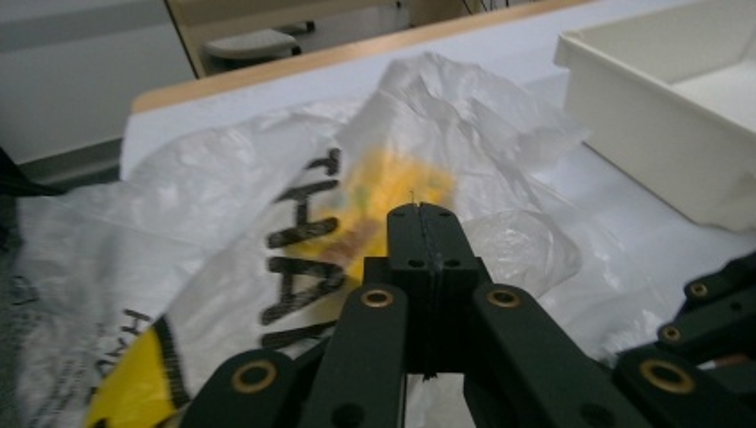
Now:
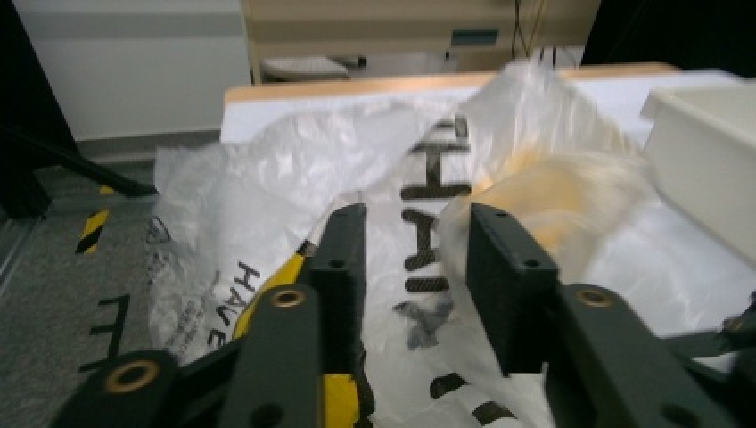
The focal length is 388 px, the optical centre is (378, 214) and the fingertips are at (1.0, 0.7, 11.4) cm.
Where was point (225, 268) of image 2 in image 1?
[108, 319]
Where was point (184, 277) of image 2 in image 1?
[60, 335]
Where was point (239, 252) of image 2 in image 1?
[123, 299]
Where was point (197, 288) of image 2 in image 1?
[78, 343]
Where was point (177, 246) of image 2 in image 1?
[48, 304]
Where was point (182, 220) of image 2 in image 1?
[51, 275]
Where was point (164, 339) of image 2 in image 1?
[34, 409]
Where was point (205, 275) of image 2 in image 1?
[86, 329]
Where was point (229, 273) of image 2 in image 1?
[113, 324]
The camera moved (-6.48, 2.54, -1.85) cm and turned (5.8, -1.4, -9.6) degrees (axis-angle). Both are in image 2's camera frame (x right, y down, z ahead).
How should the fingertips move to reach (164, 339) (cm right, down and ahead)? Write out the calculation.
In image 1: (34, 409)
Lens distortion: small
Corrected for the turn = (34, 409) rotated by (-5.8, 1.4, 9.6) degrees = (3, 393)
Shift in x = 3 - 164 = -161 px
Pixels from centre = 3 - 378 = -375 px
Depth = (focal length * move right - pixels from centre * move ahead) / shift = (388 * (-6.48) - (-375) * (-1.85)) / (-161) = (-2514.24 - 693.75) / (-161) = -3207.99 / (-161) = 19.9 cm
Right of the camera ≈ -11.1 cm
Down from the camera ≈ 6.5 cm
Offset = (right, down, depth) - fingertips = (-11.1, 6.5, 19.9) - (1.0, 0.7, 11.4) = (-12.1, 5.8, 8.5) cm
Between the fingers? no
